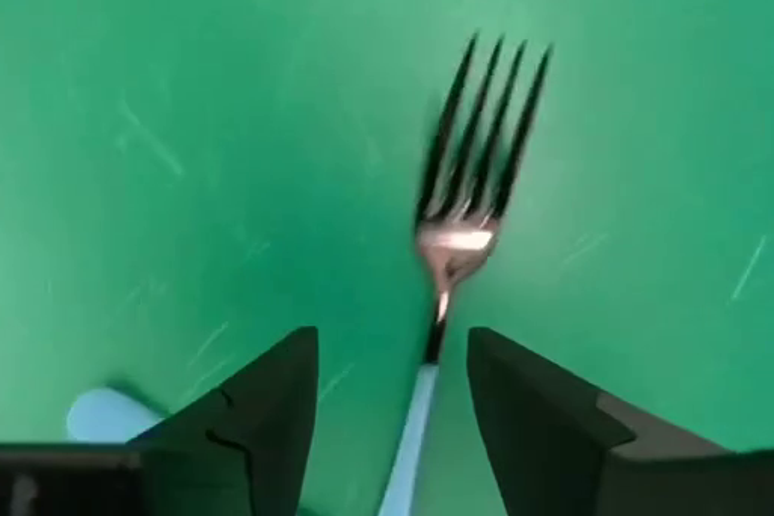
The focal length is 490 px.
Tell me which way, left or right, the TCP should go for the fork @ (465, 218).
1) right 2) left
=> 1
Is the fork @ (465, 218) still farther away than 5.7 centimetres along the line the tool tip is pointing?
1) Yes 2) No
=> 2
